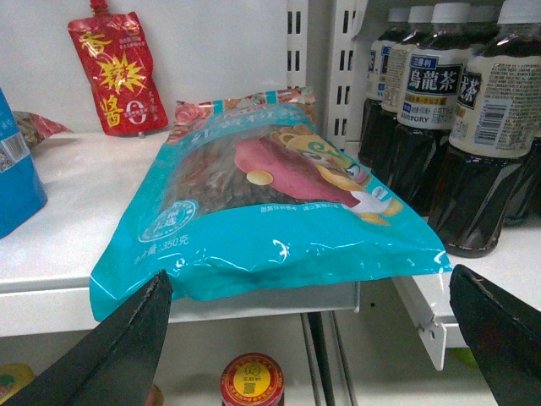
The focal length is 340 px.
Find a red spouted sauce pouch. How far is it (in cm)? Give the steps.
Position in the image: (114, 71)
Opposite edges: (88, 78), (152, 55)
Size in pixels = sqrt((152 - 88)^2 + (78 - 55)^2) = 68 px
Actual size: about 9.1 cm
Distance = focal length * actual size / size in pixels = 340 * 9.1 / 68 = 45.5 cm
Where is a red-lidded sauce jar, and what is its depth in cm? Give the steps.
Position in the image: (252, 381)
Opposite edges: (221, 379), (283, 379)
Size in pixels = 283 - 221 = 62 px
Actual size: about 7.1 cm
Distance = focal length * actual size / size in pixels = 340 * 7.1 / 62 = 38.9 cm
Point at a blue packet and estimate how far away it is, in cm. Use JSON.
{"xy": [17, 178], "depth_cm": 28.9}
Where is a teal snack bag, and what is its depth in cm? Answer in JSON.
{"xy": [254, 229], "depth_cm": 20.2}
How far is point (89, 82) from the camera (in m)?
0.473
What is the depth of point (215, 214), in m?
0.215
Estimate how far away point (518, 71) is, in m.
0.237
